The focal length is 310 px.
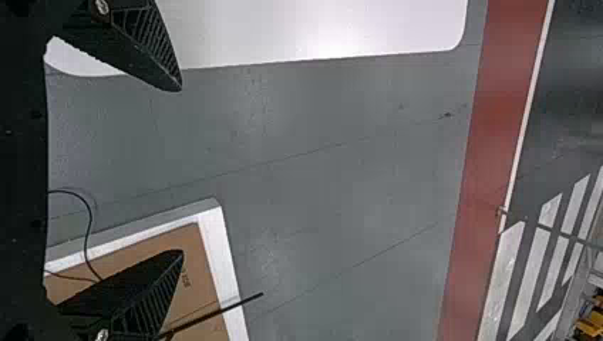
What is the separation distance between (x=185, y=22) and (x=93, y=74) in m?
0.098

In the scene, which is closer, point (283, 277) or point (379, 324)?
point (283, 277)

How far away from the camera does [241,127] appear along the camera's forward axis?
123.3 cm

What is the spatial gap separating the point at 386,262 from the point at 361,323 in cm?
48.1

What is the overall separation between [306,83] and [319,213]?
66.5cm

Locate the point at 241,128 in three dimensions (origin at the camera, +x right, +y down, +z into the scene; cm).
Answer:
(-26.0, -16.2, 123.4)

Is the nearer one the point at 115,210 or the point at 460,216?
the point at 115,210

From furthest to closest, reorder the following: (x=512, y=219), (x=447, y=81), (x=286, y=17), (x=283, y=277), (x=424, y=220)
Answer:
(x=512, y=219) → (x=424, y=220) → (x=447, y=81) → (x=283, y=277) → (x=286, y=17)

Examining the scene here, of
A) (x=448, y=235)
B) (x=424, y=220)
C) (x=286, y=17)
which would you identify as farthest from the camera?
(x=448, y=235)

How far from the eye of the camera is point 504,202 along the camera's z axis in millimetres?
2924

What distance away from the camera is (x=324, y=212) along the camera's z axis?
163.2 cm

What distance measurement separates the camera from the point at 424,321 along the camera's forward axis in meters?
2.698

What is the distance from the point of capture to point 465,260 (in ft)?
9.234

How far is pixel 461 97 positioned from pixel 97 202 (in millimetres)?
2080

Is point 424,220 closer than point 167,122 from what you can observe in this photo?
No

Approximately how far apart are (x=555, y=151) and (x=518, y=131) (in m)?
1.110

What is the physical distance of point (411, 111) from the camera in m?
1.782

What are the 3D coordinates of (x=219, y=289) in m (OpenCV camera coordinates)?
(-0.357, 0.495, 1.269)

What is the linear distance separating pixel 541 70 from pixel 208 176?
288.1cm

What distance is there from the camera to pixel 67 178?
0.965m

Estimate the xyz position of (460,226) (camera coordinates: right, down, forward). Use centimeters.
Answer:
(127.4, 47.6, 254.5)

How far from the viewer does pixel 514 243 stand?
11.135ft

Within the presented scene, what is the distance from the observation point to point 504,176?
2.766 meters
